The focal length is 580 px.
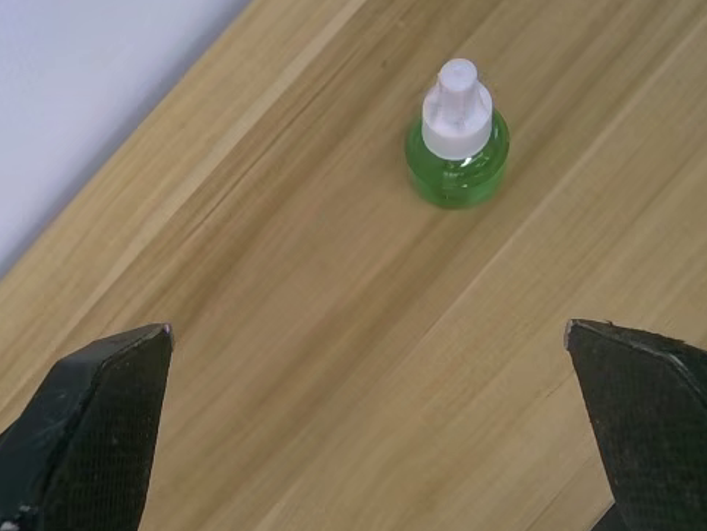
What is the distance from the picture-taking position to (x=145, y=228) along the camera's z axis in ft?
0.947

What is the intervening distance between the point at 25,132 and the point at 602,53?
26.2 cm

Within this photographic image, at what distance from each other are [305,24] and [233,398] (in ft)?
0.636

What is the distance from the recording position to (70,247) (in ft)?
0.954

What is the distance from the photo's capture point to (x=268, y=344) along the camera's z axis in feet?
0.867

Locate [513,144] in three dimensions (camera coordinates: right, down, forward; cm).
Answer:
(7.2, -5.4, 26.7)

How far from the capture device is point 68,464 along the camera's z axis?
6.0 cm

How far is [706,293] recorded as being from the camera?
9.40 inches

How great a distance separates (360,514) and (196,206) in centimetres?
16.5

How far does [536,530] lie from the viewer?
0.229m

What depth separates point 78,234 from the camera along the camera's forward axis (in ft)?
0.958

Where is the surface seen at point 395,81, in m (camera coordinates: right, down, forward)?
(0.020, -0.090, 0.287)

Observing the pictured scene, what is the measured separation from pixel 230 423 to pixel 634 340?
0.207 m

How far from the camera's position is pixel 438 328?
0.253 m

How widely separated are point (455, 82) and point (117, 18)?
15.5cm

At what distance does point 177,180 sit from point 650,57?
0.753 feet

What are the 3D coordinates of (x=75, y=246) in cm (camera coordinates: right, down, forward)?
(-14.4, -1.0, 29.1)

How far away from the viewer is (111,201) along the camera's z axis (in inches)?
11.58
